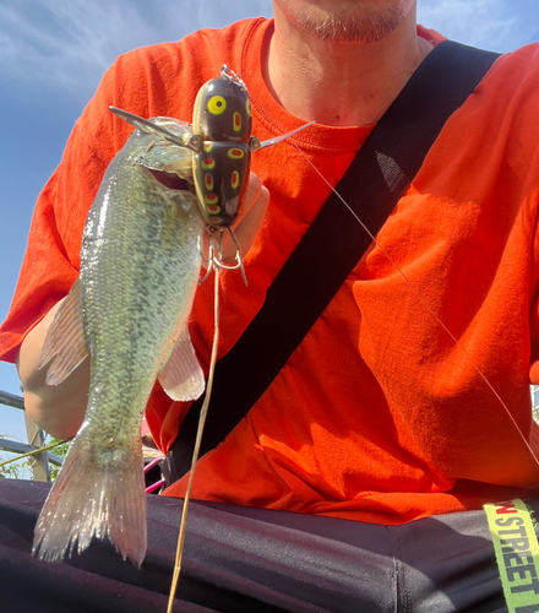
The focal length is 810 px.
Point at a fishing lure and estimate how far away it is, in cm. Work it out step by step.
Location: (217, 152)
Edges: (222, 66), (224, 267)
Size in the image = √((224 − 222)² + (267 − 66)²) = 201 px
Physical size ≈ 8.0 cm
Distance = focal length × physical size / size in the image = 810 × 8.0 / 201 = 32.2 cm
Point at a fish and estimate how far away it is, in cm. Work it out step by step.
Location: (143, 308)
Edges: (70, 554), (224, 65)
Size in the image = √((224 − 70)² + (554 − 65)²) = 513 px
Physical size ≈ 21.8 cm
Distance = focal length × physical size / size in the image = 810 × 21.8 / 513 = 34.4 cm
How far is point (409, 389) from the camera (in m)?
0.438
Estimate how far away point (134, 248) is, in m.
0.347
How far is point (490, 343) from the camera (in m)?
0.422
